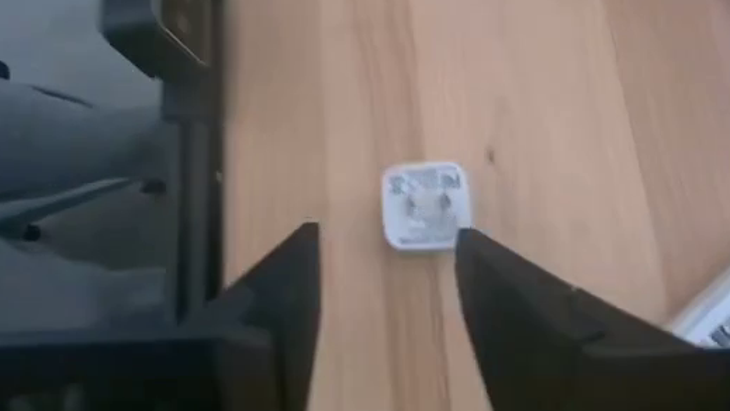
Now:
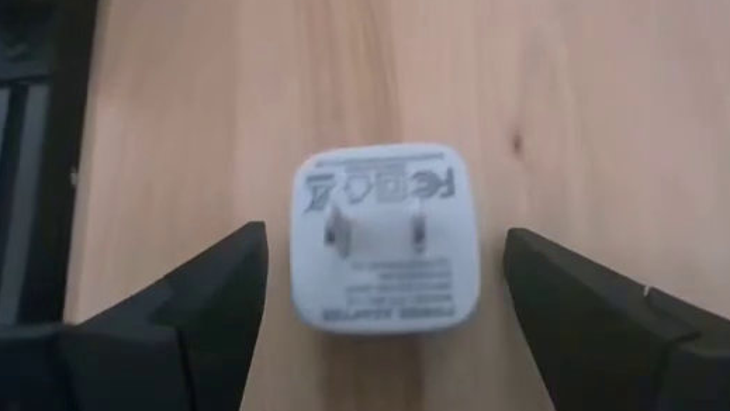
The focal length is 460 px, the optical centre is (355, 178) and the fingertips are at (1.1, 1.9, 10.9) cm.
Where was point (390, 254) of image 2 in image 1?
[430, 213]
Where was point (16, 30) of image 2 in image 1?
[185, 87]
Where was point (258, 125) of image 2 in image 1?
[338, 145]
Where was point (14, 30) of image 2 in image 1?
[184, 88]
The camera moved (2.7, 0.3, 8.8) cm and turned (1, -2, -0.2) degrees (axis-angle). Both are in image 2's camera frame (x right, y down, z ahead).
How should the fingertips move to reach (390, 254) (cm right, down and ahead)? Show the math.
Same point in image 1: (430, 213)
Lens distortion: small
Corrected for the turn = (430, 213) rotated by (-1, 2, 0.2) degrees = (447, 222)
Shift in x = 447 - 390 = 57 px
Pixels from centre = 447 - 355 = 92 px
Depth = (focal length * move right - pixels from centre * move ahead) / shift = (460 * 2.7 - 92 * 8.8) / 57 = (1242 - 809.6) / 57 = 432.4 / 57 = 7.6 cm
Right of the camera = (x - centre x) * depth / focal length = (390 - 355) * 7.6 / 460 = 0.6 cm
Down from the camera = (y - centre y) * depth / focal length = (254 - 178) * 7.6 / 460 = 1.3 cm
From the fingertips = (right, down, depth) - fingertips = (0.6, 1.3, 7.6) - (1.1, 1.9, 10.9) = (-0.5, -0.6, -3.3) cm
Is that point where the fingertips would close? maybe
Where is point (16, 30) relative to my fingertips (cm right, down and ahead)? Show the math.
Same point in image 1: (185, 87)
Lens distortion: small
Corrected for the turn = (185, 87) rotated by (-1, 2, 0.2) degrees = (204, 96)
Shift in x = 204 - 16 = 188 px
Pixels from centre = 204 - 355 = -151 px
Depth = (focal length * move right - pixels from centre * move ahead) / shift = (460 * 2.7 - (-151) * 8.8) / 188 = (1242 - (-1328.8)) / 188 = 2570.8 / 188 = 13.7 cm
Right of the camera = (x - centre x) * depth / focal length = (16 - 355) * 13.7 / 460 = -10.1 cm
Down from the camera = (y - centre y) * depth / focal length = (30 - 178) * 13.7 / 460 = -4.4 cm
From the fingertips = (right, down, depth) - fingertips = (-10.1, -4.4, 13.7) - (1.1, 1.9, 10.9) = (-11.2, -6.3, 2.8) cm
Is that point where the fingertips would close? no
